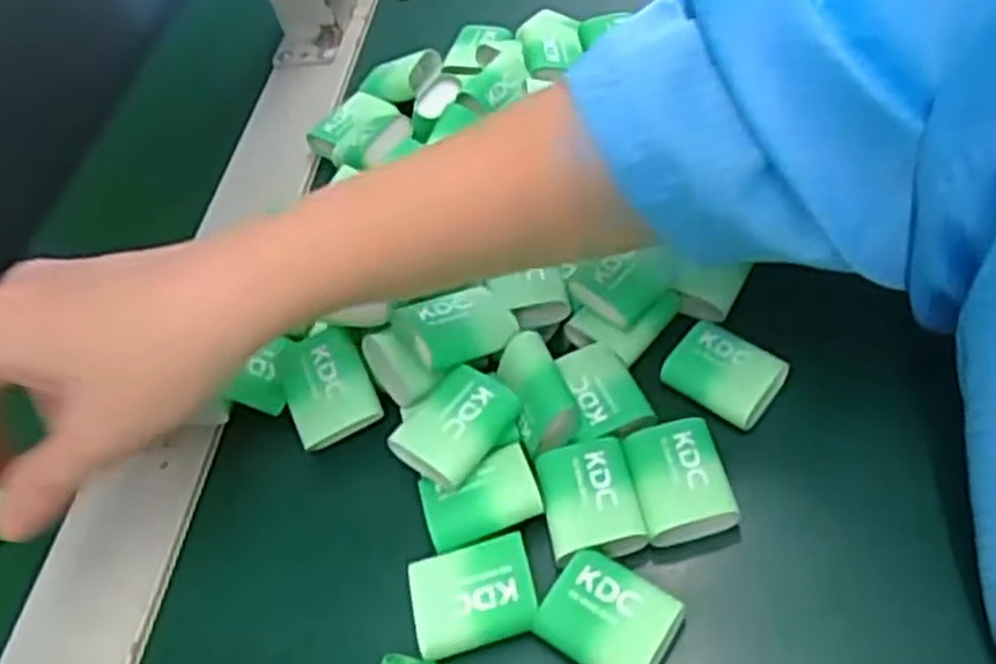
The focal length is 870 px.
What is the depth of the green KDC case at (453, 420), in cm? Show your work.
Opposite edges: (499, 381), (416, 472)
Actual size ≈ 4.8 cm
Size in the image = √((499 - 416)² + (472 - 381)²) = 123 px
Depth = focal length × actual size / size in the image = 870 × 4.8 / 123 = 34.0 cm
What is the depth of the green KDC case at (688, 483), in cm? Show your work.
Opposite edges: (665, 423), (698, 541)
Actual size ≈ 4.7 cm
Size in the image = √((698 - 665)² + (541 - 423)²) = 123 px
Depth = focal length × actual size / size in the image = 870 × 4.7 / 123 = 33.2 cm
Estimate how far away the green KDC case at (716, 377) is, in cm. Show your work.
Opposite edges: (676, 345), (772, 403)
Actual size ≈ 4.6 cm
Size in the image = √((772 - 676)² + (403 - 345)²) = 112 px
Depth = focal length × actual size / size in the image = 870 × 4.6 / 112 = 35.7 cm
